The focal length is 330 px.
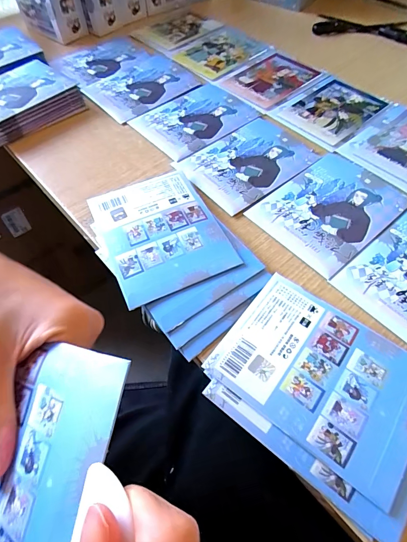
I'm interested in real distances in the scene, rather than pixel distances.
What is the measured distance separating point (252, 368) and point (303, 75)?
43.2cm

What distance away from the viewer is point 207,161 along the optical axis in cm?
38.4

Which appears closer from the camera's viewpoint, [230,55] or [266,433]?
[266,433]

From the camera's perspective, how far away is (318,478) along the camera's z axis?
0.702ft

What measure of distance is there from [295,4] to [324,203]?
1.539 ft

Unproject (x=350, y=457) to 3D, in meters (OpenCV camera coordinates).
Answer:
(0.096, 0.121, 0.215)

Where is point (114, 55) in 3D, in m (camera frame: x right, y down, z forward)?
(-0.141, -0.340, 0.514)

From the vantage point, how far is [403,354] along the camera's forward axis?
0.25 metres

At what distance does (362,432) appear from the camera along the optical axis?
8.75 inches

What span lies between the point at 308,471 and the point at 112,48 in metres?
0.62

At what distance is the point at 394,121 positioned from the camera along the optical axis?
41.0 cm

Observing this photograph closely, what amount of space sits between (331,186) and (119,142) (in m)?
0.26

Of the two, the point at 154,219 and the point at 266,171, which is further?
the point at 266,171

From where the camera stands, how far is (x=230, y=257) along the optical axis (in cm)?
30.0

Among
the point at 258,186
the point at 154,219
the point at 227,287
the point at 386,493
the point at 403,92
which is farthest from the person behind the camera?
the point at 403,92

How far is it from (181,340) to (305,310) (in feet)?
0.35

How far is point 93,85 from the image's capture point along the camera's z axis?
1.568ft

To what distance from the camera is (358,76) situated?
0.49 meters

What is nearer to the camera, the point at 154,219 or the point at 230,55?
the point at 154,219

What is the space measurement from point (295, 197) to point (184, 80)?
0.26m

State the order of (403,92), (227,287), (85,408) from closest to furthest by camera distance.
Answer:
(85,408), (227,287), (403,92)

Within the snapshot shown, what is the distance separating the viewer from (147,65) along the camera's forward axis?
1.618 ft

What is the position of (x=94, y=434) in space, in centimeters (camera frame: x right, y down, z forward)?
(-4.6, 7.0, 14.0)
